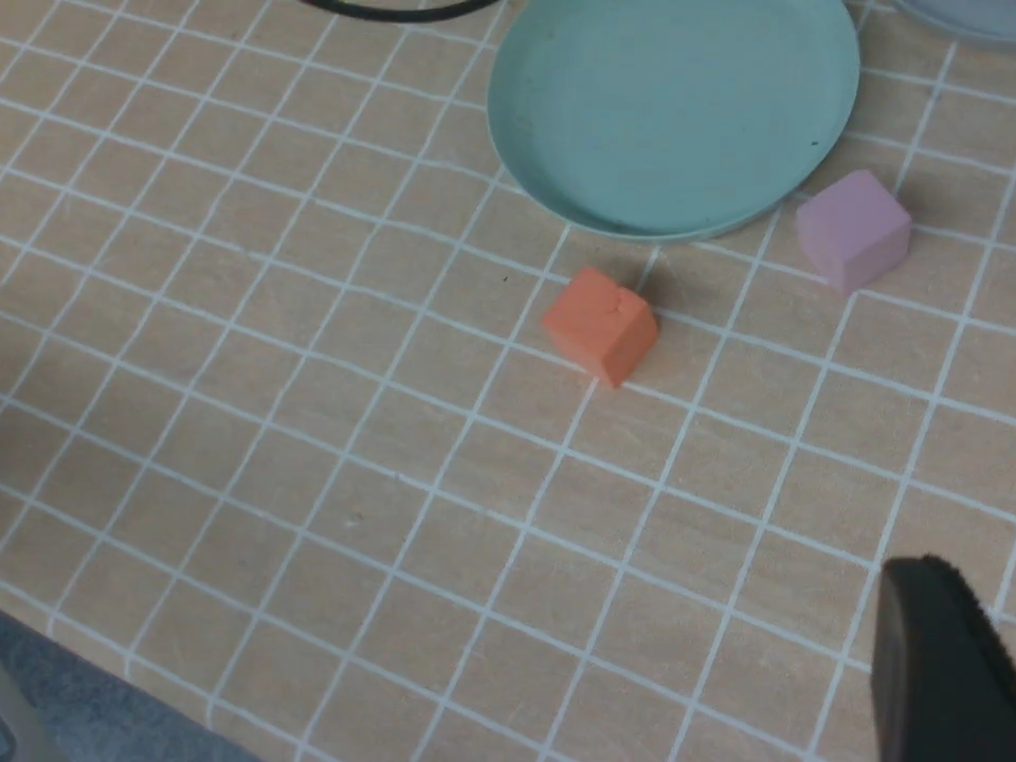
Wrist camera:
### If the robot pushed the orange-red cube located at [597, 321] sideways toward the pink cube located at [851, 220], would it push to the right or left, as seen by the camera?
right

### Tallying items from right to left across the image, does the pink cube located at [851, 220] get tallied before the orange-red cube located at [597, 321]?
yes

